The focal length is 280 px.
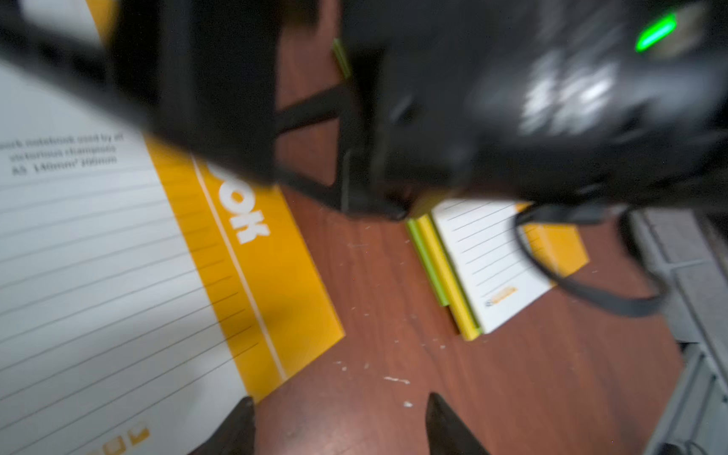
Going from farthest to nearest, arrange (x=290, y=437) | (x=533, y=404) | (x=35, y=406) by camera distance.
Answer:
(x=533, y=404)
(x=290, y=437)
(x=35, y=406)

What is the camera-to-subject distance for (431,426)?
0.086 meters

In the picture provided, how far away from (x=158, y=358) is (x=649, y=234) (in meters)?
0.622

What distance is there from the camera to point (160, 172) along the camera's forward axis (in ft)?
0.458

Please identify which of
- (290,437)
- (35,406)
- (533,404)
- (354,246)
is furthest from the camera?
(533,404)

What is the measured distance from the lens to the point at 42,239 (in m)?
0.108

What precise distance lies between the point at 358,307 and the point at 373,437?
6.7cm

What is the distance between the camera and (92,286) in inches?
4.39

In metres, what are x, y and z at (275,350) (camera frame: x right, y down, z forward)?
(-0.046, 0.060, 0.142)

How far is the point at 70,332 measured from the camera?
104 mm

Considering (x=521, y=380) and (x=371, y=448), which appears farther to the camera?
(x=521, y=380)

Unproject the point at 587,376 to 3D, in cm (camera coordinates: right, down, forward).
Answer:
(20.7, 13.0, 27.3)

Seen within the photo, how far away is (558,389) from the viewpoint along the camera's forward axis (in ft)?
0.808

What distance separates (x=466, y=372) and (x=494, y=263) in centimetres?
7.7

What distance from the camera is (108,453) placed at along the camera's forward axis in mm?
99

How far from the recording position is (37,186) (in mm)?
112

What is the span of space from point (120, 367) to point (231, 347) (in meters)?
0.044

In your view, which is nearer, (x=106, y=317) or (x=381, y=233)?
(x=106, y=317)

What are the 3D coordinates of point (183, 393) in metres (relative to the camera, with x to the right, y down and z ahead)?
(-0.080, 0.069, 0.117)

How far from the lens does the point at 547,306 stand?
0.276 metres

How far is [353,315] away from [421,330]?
2.07 inches

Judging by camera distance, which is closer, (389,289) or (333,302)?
(333,302)

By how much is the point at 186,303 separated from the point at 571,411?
306 mm
